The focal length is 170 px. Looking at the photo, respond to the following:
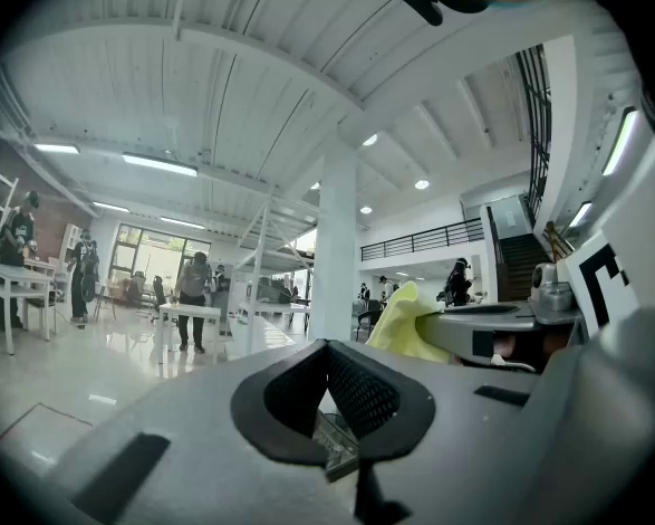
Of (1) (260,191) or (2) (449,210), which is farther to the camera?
(2) (449,210)

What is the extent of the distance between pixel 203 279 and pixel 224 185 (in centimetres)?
181.8

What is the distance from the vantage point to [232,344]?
2471mm

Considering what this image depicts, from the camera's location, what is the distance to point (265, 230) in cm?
119.2

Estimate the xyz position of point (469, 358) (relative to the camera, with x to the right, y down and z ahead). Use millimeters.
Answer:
(97, 66, 87)

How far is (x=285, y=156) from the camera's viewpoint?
2.079 meters

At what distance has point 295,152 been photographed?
2.005m

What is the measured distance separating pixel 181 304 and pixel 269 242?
1669 millimetres

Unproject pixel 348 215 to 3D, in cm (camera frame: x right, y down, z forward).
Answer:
(18.1, -40.3, 139.1)

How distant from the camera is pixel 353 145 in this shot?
5.162 feet

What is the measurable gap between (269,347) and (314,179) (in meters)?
2.118

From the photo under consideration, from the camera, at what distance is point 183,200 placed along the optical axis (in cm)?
308.6

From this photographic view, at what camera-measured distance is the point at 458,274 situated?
266.1cm

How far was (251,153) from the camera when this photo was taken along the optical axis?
1975mm

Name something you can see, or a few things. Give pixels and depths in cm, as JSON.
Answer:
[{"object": "cloth", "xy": [408, 321], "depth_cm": 14.0}]

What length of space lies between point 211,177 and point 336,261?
241.0 centimetres

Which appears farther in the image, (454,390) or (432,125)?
(432,125)

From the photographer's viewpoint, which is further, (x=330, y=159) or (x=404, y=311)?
(x=330, y=159)
